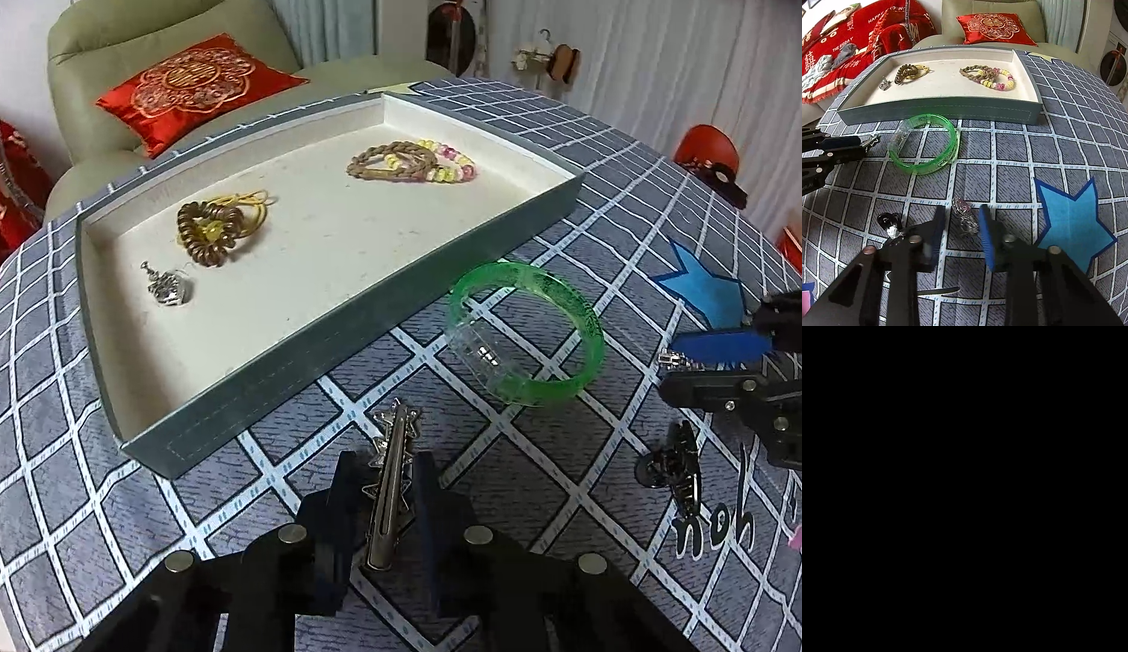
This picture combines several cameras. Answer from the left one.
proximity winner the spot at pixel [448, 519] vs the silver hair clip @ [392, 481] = the spot at pixel [448, 519]
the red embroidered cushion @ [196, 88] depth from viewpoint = 0.623 m
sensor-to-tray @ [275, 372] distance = 0.122 m
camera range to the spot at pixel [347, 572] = 0.068 m
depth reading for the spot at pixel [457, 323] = 0.154 m
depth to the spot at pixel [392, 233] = 0.205 m
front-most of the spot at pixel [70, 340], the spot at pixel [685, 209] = the spot at pixel [70, 340]
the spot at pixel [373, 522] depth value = 0.108 m
